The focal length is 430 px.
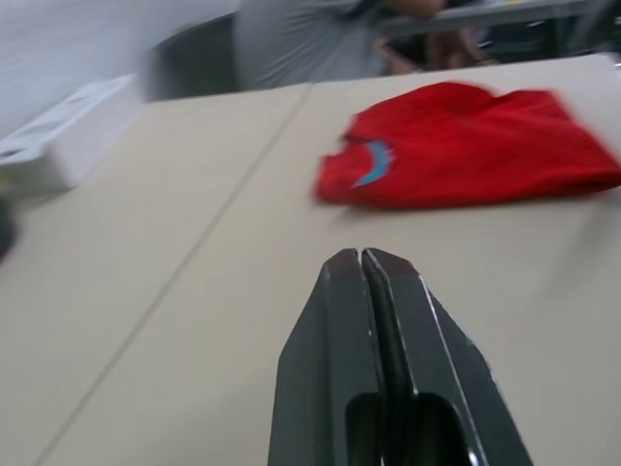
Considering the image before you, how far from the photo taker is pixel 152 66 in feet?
2.692

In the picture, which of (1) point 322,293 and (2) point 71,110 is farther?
(2) point 71,110

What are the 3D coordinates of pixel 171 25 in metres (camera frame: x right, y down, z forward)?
(-0.283, -0.423, 0.851)

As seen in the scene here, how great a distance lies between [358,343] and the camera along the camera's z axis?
63 millimetres

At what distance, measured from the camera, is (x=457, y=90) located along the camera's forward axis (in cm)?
42.0

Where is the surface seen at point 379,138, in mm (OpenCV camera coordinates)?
(66, -91, 406)

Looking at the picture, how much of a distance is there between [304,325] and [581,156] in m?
0.328

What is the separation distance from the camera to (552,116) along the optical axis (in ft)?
1.220

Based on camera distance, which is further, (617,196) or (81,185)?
(81,185)

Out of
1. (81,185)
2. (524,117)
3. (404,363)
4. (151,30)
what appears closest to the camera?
(404,363)

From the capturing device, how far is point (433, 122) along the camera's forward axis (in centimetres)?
40.9

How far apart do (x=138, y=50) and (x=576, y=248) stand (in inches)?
31.94

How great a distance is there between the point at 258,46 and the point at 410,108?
55.6 centimetres

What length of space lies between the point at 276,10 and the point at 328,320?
35.96 inches

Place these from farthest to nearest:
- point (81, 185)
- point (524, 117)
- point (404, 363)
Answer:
point (81, 185)
point (524, 117)
point (404, 363)

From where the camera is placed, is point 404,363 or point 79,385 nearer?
point 404,363

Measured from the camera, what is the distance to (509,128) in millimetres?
358

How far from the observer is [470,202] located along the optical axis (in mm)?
332

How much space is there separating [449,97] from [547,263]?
8.64 inches

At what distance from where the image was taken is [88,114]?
575 mm

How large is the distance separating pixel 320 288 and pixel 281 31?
0.893 meters

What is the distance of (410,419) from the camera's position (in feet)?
0.192

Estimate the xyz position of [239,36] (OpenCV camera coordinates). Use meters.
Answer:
(-0.149, -0.414, 0.881)
